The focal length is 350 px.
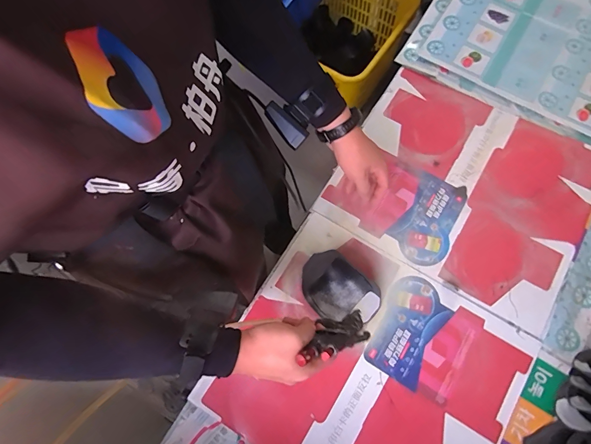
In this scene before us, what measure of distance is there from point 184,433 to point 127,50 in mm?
585

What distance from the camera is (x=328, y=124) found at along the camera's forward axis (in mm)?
503

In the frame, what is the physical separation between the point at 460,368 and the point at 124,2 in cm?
65.8

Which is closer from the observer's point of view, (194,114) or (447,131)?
(194,114)

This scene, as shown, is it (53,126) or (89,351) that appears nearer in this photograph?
(53,126)

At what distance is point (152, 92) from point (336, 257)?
433mm

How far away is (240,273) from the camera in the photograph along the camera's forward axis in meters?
0.534

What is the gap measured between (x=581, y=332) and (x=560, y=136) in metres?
0.389

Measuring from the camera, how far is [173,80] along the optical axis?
0.970ft

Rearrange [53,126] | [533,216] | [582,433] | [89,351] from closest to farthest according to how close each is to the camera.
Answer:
[53,126] → [89,351] → [582,433] → [533,216]

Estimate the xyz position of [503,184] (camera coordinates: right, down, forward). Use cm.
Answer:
(41.8, -7.5, 67.0)

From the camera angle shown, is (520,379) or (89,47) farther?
(520,379)

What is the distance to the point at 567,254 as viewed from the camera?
2.017 feet

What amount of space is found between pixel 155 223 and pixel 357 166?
28.0 centimetres

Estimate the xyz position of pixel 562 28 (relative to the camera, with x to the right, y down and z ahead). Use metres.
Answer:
(0.623, -0.449, 0.768)

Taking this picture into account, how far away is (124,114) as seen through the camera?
230 millimetres

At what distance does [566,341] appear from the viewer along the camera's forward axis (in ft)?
1.904

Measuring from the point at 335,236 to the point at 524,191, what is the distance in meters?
0.390

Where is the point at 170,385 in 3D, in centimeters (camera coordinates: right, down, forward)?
(-34.9, 46.2, 102.3)

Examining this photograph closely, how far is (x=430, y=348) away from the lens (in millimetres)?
597

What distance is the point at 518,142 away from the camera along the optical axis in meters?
0.695

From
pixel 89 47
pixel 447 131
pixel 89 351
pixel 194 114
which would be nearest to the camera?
pixel 89 47

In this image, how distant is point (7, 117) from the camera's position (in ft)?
0.602
